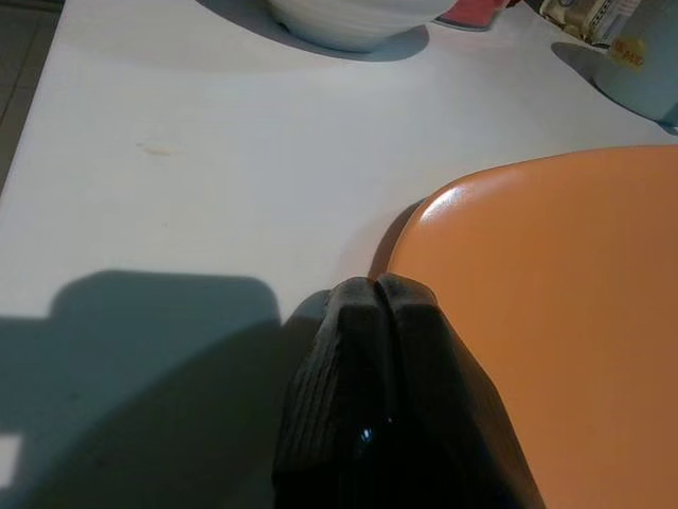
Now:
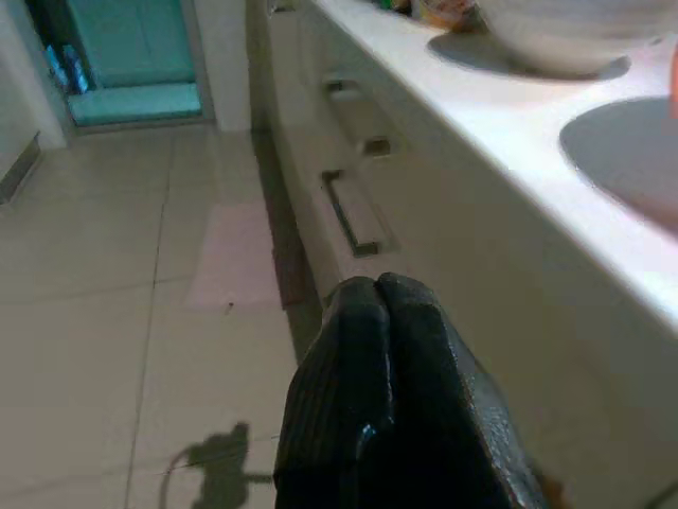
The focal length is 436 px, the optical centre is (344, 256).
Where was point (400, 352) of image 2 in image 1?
on the gripper
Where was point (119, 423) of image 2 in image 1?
out of view
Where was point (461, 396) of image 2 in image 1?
on the gripper
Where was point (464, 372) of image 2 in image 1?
on the gripper
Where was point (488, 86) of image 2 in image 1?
[206, 44]
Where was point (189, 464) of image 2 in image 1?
out of view
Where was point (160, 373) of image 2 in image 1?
out of view
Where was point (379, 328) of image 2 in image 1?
on the gripper
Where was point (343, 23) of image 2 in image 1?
out of view
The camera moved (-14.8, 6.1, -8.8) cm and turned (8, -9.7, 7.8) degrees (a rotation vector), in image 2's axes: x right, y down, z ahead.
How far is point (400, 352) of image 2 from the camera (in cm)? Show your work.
Match in image 1: it moves with the camera, so can't triangulate
Depth ≈ 6.9 cm
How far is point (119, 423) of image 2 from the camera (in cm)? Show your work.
Match in image 1: out of view, so can't triangulate
Depth ≈ 91.0 cm
